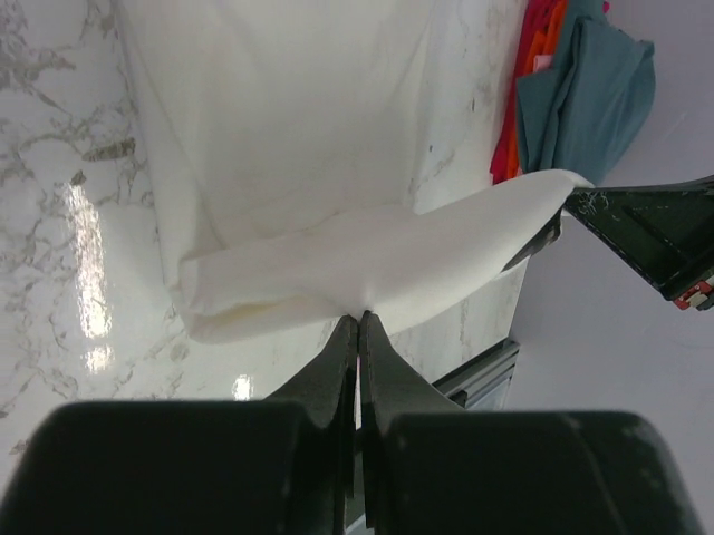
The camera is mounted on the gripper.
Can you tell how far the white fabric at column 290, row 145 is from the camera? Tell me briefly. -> The camera is 30.3 centimetres from the white fabric at column 290, row 145.
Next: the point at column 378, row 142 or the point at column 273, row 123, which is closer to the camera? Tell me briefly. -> The point at column 273, row 123, by the look of it.
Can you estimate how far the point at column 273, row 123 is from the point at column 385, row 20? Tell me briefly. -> About 12.7 centimetres.
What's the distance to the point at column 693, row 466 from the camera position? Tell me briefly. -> Approximately 67.3 centimetres.
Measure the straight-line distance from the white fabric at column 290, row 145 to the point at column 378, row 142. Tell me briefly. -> About 9.3 centimetres apart.
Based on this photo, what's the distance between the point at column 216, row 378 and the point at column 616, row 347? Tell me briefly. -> The distance is about 66.4 centimetres.
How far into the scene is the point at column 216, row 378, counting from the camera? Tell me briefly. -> It's 32.0 centimetres away.
